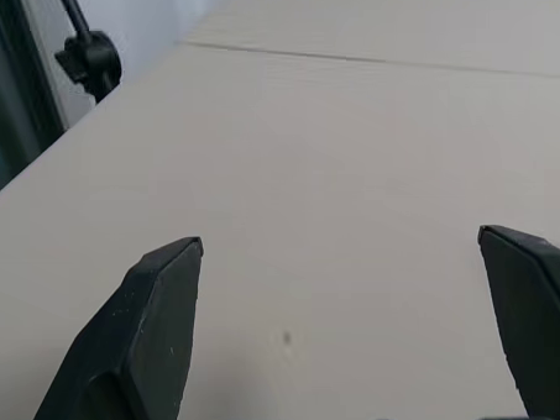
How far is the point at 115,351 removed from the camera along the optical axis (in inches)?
3.14

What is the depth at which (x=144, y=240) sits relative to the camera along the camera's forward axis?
0.987 feet

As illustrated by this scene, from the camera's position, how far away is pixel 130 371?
0.256ft

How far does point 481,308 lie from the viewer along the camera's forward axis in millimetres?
262

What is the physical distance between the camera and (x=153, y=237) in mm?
303

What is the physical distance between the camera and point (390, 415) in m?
0.212

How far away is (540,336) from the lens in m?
0.090

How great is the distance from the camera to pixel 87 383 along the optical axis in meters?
0.074

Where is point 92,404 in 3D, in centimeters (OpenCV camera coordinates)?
(-2.9, 3.0, 7.5)

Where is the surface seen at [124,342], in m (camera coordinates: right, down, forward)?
(-0.026, 0.022, 0.081)

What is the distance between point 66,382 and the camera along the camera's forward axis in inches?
2.98

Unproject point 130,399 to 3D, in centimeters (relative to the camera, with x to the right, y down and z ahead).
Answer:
(-2.4, 3.1, 7.9)
